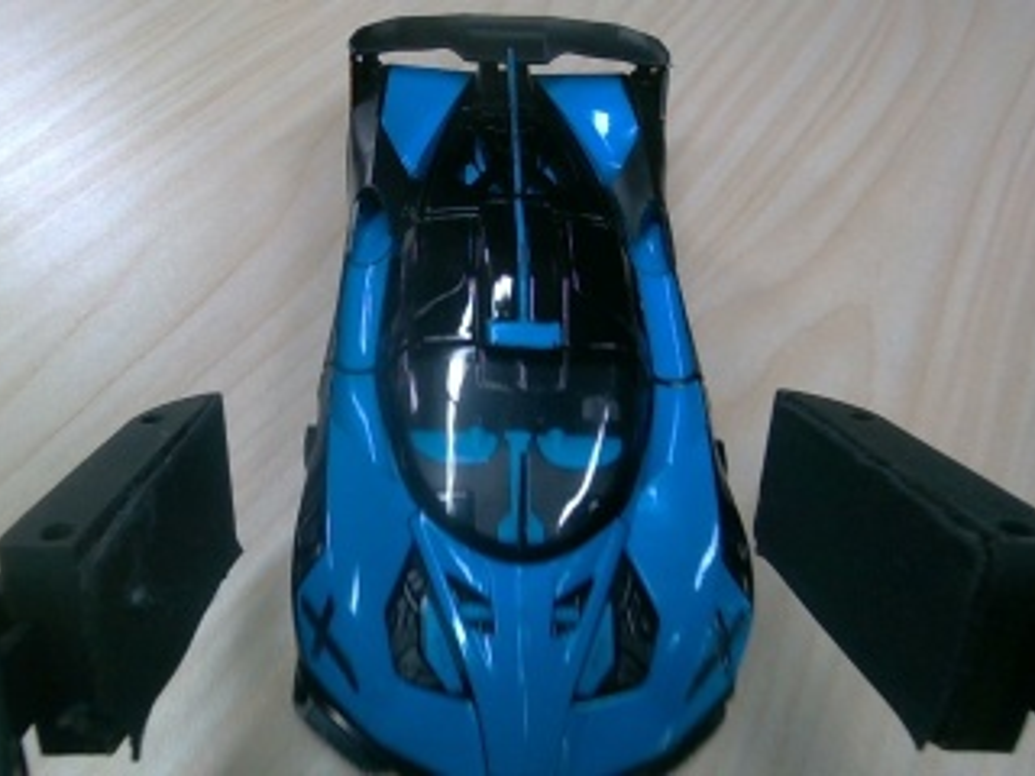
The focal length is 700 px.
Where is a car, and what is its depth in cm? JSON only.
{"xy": [525, 557], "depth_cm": 10.1}
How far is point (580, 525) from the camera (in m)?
0.103
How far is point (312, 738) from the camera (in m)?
0.108
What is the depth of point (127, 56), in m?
0.195
